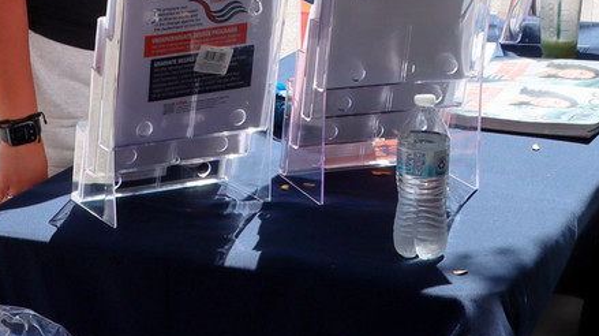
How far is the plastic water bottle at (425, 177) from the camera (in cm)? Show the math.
Edge pixels: (425, 93), (421, 259)
Physical size ~ 26.5 cm
Size in pixels = sqrt((425 - 421)**2 + (259 - 93)**2) = 166 px
Focal length ~ 1620 px
Depth = focal length * physical size / size in pixels = 1620 * 26.5 / 166 = 258.6 cm
